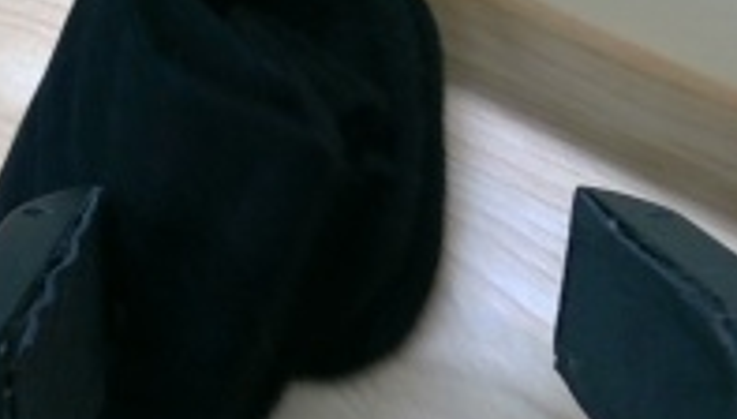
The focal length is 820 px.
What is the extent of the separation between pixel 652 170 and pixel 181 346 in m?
0.089

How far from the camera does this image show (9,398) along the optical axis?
64 mm

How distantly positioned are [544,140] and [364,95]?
1.45 inches

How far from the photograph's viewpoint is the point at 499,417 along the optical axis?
0.139 meters

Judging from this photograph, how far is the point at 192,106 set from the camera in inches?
4.00

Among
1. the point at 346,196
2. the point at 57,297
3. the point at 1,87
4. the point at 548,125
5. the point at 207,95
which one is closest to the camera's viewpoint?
the point at 57,297

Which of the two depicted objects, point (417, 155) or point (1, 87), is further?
point (1, 87)

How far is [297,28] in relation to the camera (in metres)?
0.149

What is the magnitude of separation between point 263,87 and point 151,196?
2.1 cm

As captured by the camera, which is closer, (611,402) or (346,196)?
(611,402)

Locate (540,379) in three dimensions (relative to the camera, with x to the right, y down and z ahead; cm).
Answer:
(2.8, 2.8, 14.1)

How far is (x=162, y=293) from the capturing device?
0.355 ft

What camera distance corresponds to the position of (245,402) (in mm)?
136

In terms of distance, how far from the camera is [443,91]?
16.1cm

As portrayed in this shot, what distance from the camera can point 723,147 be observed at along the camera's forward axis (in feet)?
0.491

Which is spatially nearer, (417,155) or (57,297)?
(57,297)

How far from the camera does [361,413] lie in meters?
0.143

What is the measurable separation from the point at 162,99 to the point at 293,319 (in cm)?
4.8

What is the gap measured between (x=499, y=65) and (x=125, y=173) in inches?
3.34

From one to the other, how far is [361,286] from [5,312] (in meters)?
0.074

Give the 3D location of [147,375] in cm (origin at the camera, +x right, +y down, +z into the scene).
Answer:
(-3.1, 2.3, 11.2)

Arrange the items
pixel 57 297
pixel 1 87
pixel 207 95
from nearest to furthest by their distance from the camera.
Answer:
pixel 57 297, pixel 207 95, pixel 1 87

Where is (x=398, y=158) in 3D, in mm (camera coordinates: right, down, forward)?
(4, -8, 137)
